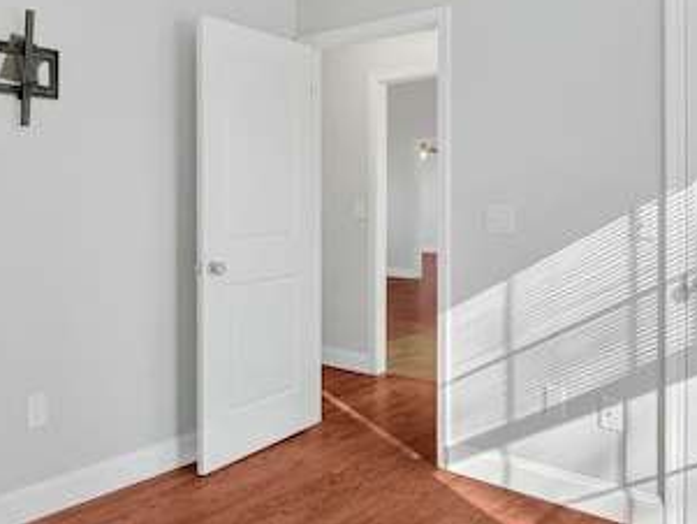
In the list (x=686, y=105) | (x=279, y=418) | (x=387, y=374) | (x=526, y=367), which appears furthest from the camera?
(x=387, y=374)

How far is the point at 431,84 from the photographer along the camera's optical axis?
10.3 m

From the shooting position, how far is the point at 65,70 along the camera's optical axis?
2.71 metres

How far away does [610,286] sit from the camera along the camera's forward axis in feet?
8.98

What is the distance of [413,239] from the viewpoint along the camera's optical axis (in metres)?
10.6

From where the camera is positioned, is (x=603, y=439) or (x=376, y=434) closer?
(x=603, y=439)

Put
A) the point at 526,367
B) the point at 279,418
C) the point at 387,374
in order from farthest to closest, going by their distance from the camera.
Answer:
the point at 387,374 → the point at 279,418 → the point at 526,367

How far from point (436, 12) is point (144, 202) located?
1.59 m

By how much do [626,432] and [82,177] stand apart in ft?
7.85

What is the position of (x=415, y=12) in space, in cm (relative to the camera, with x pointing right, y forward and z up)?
(31, 319, 118)

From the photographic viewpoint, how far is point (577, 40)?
108 inches

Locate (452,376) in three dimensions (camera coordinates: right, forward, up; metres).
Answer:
(0.47, 3.23, -0.51)

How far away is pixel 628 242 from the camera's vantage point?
2.67 metres

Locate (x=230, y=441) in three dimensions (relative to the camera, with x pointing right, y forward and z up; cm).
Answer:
(-56, 328, -83)

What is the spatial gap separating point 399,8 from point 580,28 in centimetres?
91

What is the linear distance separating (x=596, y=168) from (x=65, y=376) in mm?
2284

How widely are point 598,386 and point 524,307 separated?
416mm

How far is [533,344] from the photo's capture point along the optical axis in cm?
297

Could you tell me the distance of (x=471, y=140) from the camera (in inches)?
120

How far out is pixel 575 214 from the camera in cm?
280

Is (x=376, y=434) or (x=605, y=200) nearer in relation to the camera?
(x=605, y=200)

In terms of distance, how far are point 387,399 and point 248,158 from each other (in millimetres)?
1851
